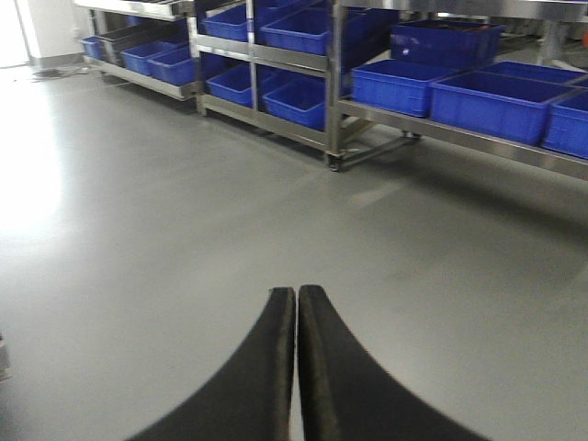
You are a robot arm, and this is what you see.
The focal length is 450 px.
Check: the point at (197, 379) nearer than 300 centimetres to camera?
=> Yep.
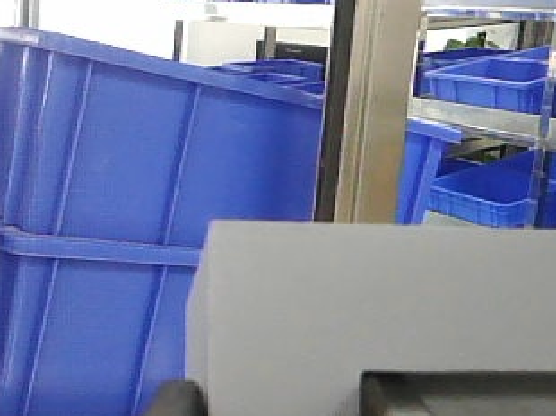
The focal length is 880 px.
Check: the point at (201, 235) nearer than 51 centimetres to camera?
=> Nope.
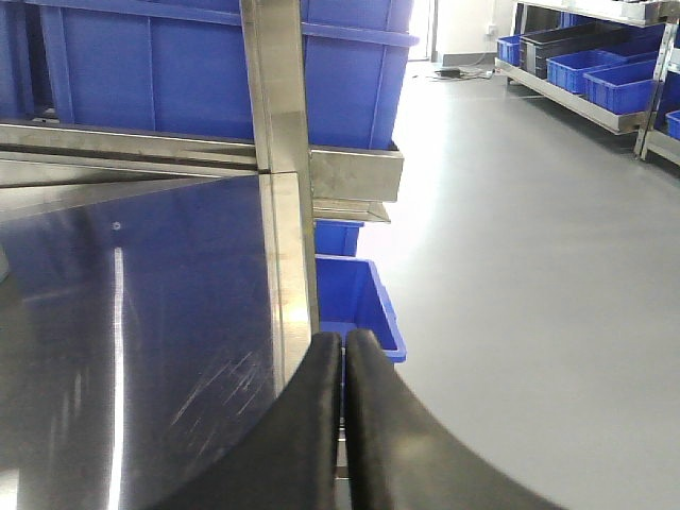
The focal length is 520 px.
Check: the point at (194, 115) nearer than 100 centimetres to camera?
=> Yep.
